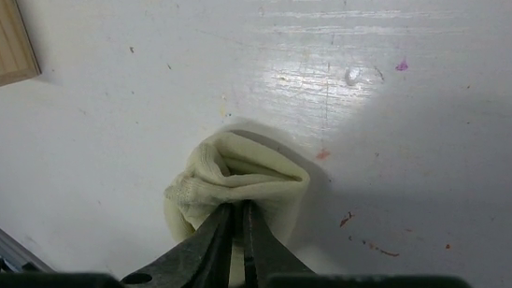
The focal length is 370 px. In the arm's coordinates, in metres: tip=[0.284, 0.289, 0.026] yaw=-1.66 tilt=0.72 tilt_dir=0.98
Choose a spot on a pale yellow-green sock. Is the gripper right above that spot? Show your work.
Pale yellow-green sock: pixel (253, 173)
Going straight down, the gripper lands at: (263, 192)
Gap right in the picture ≈ 0.000 m
Gap up in the picture ≈ 0.013 m
Picture right, in the arm's axes = (cos(yaw), sin(yaw)) = (cos(-1.66), sin(-1.66)) = (-0.089, -0.996)
Picture up, in the arm's axes = (-sin(yaw), cos(yaw)) = (0.996, -0.089)
Move = gap right · picture right + gap up · picture up = 0.000 · (-0.089, -0.996) + 0.013 · (0.996, -0.089) = (0.013, -0.001) m
Goal = tip + move = (0.284, 0.289) + (0.013, -0.001) = (0.297, 0.288) m
Length of the move = √(0.013² + (-0.001)²) = 0.013 m
Lined up (within 0.02 m)? 0.013 < 0.02, so yes
